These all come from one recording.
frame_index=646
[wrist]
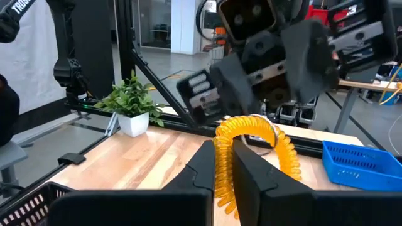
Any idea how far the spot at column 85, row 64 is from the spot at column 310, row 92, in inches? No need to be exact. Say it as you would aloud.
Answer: one hundred nine inches
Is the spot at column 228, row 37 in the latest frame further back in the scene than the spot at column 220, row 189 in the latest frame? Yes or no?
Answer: yes
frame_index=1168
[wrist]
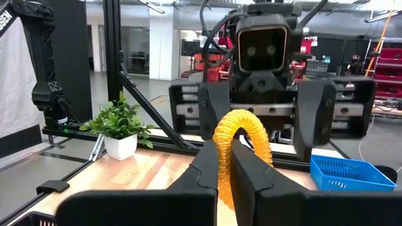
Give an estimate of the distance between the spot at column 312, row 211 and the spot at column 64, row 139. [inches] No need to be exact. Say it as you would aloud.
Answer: one hundred twenty-three inches
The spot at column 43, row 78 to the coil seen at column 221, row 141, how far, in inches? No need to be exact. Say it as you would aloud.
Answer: thirty inches
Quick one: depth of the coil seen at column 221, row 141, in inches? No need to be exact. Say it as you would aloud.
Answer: four inches
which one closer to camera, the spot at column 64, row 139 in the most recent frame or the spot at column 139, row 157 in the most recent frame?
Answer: the spot at column 139, row 157 in the most recent frame
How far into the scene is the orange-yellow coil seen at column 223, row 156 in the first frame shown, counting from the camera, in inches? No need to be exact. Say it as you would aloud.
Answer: four inches
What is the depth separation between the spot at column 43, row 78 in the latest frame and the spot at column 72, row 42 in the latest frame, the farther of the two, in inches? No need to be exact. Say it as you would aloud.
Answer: seventy inches
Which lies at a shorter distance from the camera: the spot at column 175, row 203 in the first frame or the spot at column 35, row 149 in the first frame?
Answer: the spot at column 175, row 203 in the first frame
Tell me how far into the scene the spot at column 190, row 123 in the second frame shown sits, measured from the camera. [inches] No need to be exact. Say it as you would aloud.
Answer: nine inches
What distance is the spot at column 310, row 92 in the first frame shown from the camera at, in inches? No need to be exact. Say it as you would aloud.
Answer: six inches
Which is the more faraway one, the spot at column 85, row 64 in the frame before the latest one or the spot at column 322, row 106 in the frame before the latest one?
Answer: the spot at column 322, row 106 in the frame before the latest one
